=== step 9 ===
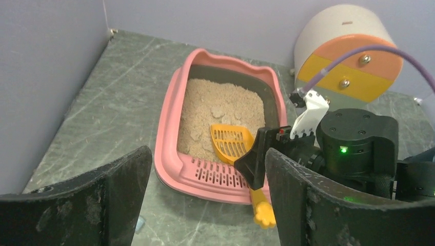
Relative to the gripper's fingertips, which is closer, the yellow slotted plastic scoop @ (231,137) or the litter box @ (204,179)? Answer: litter box
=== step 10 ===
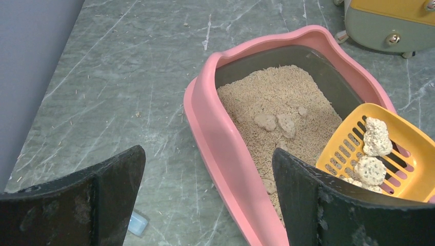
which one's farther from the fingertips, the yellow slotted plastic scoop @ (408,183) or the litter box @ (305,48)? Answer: litter box
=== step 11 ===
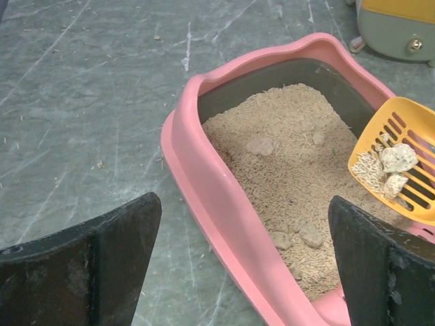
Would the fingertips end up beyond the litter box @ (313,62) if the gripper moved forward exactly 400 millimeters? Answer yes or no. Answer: Yes
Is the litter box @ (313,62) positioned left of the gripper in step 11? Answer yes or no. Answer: No
